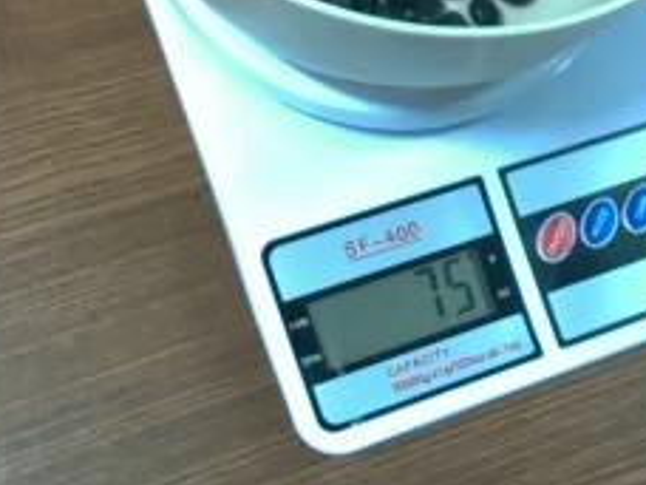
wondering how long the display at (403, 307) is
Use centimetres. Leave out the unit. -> 5.0
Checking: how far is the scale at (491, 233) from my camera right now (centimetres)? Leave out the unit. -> 26.7
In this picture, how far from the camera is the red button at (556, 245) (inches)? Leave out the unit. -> 10.7
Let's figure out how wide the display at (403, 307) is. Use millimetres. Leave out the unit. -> 20
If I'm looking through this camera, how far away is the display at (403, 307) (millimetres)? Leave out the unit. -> 260
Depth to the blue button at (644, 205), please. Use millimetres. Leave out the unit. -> 277
